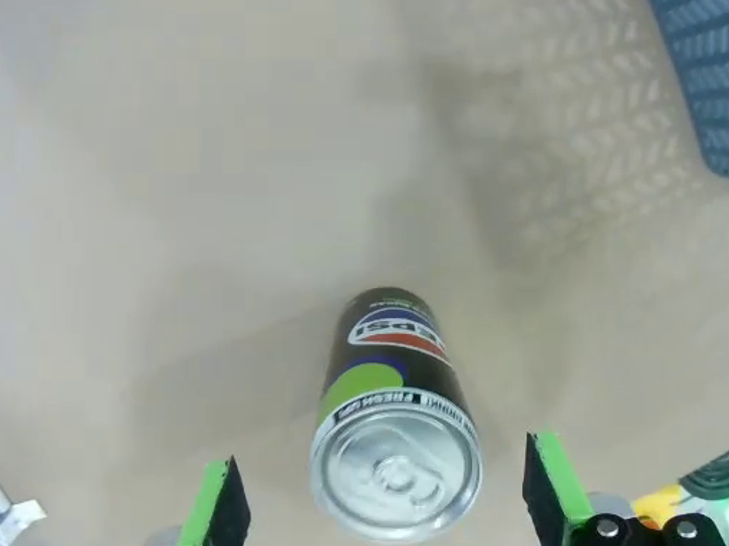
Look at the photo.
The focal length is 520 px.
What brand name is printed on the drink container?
Pepsi
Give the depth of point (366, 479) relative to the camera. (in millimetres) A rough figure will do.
That's 143 mm.
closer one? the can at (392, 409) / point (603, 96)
the can at (392, 409)
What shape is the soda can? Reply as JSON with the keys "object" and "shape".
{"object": "soda can", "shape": "cylinder"}
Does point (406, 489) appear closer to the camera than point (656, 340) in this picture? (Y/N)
Y
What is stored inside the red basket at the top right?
The basket is blue, not red.
